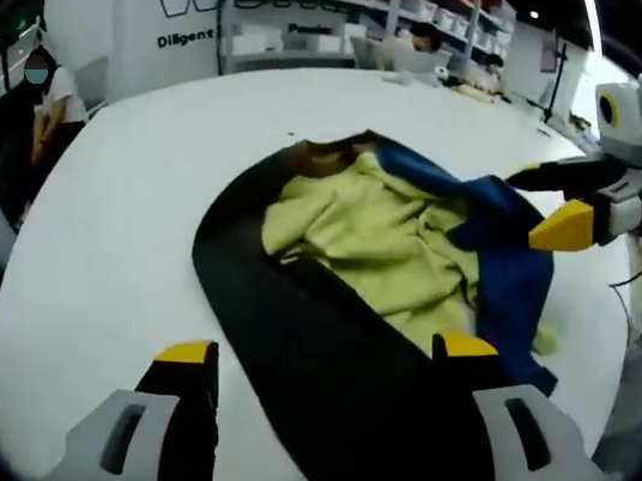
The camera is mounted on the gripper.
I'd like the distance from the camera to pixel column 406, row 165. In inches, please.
10.1
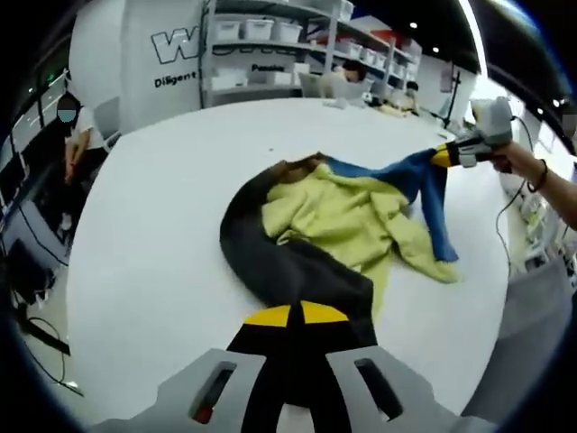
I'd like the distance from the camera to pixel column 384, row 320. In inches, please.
6.5
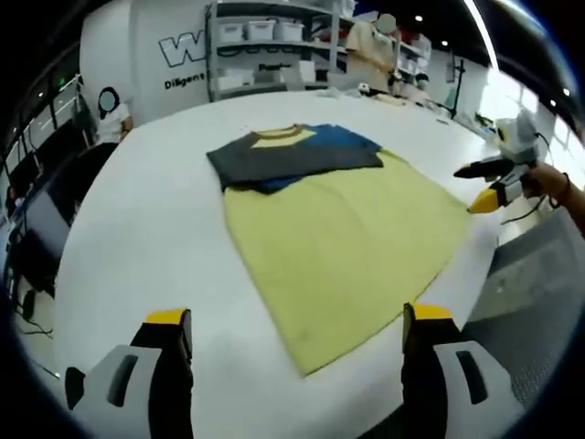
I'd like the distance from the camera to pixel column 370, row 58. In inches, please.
40.8
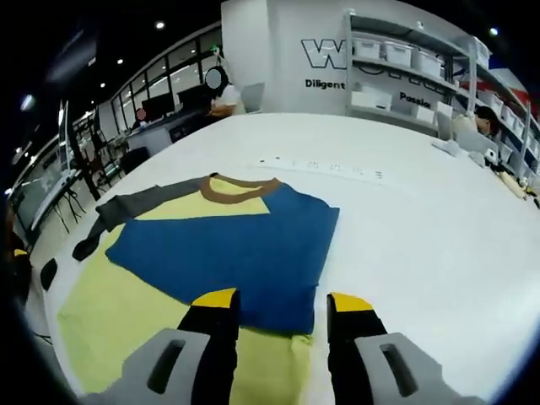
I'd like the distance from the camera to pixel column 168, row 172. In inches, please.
14.5
